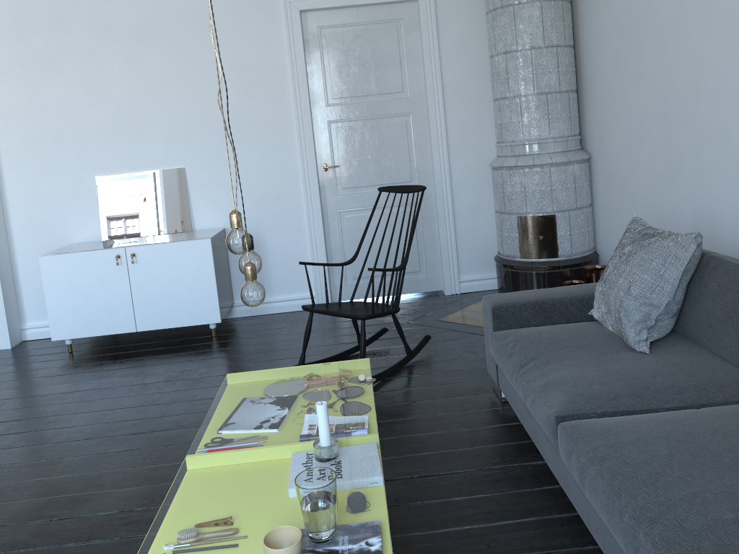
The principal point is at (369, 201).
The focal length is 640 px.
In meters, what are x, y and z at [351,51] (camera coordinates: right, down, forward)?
(-0.14, -1.18, 5.01)

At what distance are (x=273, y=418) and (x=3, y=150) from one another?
557 centimetres

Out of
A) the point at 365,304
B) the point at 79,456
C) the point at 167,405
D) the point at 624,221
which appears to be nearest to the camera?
the point at 79,456

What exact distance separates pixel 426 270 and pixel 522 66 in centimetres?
180

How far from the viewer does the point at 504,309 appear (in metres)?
2.99

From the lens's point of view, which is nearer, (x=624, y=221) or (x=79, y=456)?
(x=79, y=456)

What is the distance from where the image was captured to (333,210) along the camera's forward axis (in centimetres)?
512

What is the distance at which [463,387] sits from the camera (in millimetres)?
3266

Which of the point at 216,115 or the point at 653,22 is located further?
the point at 216,115

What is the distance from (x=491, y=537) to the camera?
2055 mm

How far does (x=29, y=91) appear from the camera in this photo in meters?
4.89

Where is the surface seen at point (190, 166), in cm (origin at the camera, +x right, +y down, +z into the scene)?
(-140, -27, 499)

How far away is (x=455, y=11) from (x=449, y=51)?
314 millimetres

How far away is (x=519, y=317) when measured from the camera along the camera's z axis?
2990mm

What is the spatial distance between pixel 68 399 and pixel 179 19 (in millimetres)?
2830

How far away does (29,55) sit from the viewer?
15.9 ft

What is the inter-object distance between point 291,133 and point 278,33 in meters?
0.77

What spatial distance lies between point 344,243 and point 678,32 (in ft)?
9.42

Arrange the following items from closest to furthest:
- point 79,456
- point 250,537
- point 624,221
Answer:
point 79,456 < point 624,221 < point 250,537

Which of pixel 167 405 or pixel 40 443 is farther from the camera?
pixel 167 405

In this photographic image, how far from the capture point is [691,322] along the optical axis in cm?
255

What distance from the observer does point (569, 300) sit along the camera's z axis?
3.00 m

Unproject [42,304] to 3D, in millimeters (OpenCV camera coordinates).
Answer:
(-2591, 816, 5042)
